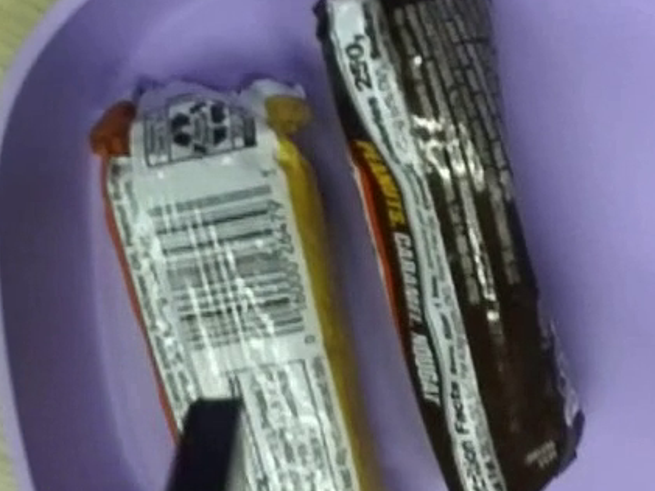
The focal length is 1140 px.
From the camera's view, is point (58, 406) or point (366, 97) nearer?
point (366, 97)

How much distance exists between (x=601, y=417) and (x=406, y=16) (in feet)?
0.375

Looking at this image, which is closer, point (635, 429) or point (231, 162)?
point (231, 162)

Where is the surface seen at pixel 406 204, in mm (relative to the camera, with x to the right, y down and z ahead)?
(15, -8, 223)

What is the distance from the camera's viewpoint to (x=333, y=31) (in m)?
0.209

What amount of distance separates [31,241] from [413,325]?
0.267 ft

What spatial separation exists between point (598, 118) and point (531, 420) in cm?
6.6

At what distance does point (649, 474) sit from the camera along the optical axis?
27.4cm

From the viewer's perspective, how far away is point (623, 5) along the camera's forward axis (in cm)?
23.3

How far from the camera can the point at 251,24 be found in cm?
23.6

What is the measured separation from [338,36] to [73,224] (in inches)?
3.05

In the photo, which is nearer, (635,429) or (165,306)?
(165,306)

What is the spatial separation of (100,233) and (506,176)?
92 mm

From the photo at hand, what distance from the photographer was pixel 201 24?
0.236m

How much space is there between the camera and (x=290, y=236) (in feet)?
0.734

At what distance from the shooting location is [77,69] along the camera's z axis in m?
0.227

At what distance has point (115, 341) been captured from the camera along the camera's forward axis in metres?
0.265

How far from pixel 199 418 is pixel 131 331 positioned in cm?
11.9

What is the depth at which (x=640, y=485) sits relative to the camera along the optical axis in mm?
275

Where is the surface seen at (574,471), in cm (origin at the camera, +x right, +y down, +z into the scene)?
(6.0, 5.5, 27.4)

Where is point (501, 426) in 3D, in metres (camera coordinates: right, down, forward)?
(0.037, 0.039, 0.239)
